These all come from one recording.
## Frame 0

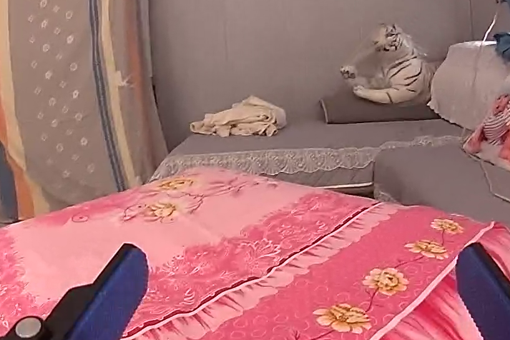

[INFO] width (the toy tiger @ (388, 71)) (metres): 0.50
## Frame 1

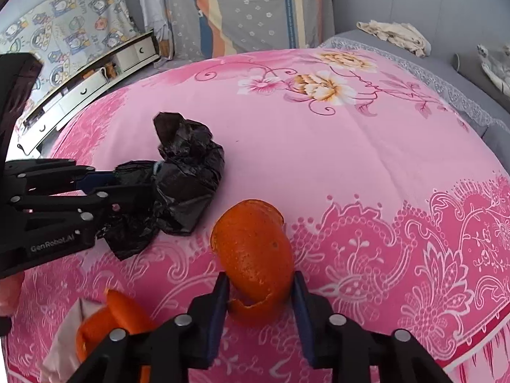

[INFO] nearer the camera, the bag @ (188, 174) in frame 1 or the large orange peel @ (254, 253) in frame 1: large orange peel
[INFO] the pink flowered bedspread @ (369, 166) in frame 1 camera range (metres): 0.16
